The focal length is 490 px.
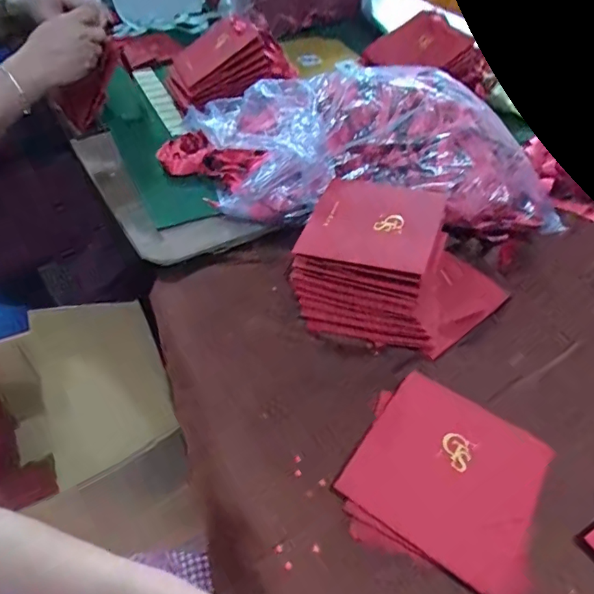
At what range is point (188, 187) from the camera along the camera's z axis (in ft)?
2.206

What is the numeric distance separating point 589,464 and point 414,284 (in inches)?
8.96

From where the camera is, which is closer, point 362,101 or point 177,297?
point 177,297

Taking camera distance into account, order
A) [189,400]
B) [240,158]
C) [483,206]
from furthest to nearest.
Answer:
[240,158] > [483,206] > [189,400]

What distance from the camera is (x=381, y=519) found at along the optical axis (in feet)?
1.309

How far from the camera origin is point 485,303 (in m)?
0.549

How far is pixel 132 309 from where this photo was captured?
84.1cm

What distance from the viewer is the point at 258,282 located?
1.832ft

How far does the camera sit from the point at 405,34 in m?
0.825

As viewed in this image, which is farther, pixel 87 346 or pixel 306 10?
pixel 306 10

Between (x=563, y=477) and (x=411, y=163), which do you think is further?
(x=411, y=163)

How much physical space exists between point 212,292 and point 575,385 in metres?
0.393

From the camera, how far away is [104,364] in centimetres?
86.7

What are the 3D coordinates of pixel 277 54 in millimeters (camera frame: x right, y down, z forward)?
(-29, -372, 754)

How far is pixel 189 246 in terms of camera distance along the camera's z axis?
1.950 ft

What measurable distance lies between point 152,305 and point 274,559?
28.5 centimetres

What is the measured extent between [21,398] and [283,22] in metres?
0.889

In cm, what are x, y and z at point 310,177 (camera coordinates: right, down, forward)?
(1.6, -14.3, 58.7)

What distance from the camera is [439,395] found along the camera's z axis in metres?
0.455

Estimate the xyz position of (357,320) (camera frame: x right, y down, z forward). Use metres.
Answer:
(0.064, 0.025, 0.519)

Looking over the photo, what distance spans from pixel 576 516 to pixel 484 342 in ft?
0.590

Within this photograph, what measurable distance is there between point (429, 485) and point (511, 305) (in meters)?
0.245

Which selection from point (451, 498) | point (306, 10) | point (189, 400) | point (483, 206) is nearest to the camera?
point (451, 498)
